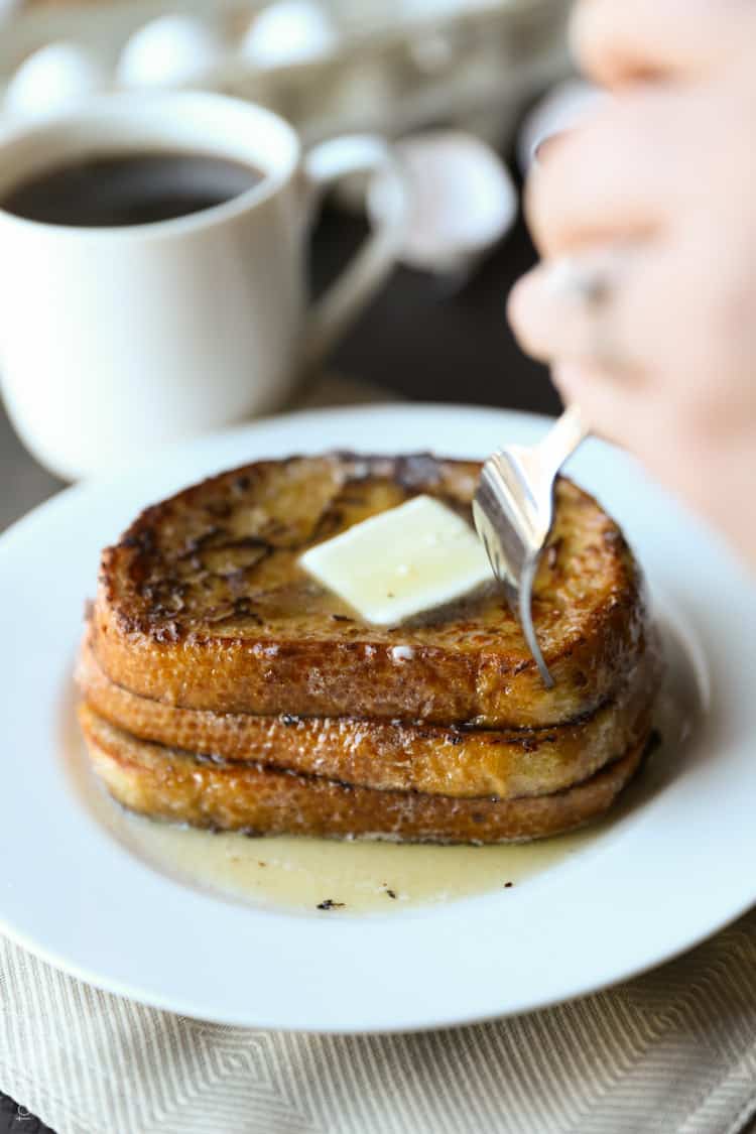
In this photo, of the mug handle seen at (x=372, y=250) and the metal fork seen at (x=522, y=515), the more distant one is the mug handle.
The distance from the camera to the stack of french toast seen at (x=346, y=685) comes out to 425 mm.
The distance from the camera to the pat of butter seen at (x=401, y=561) is 443 mm.
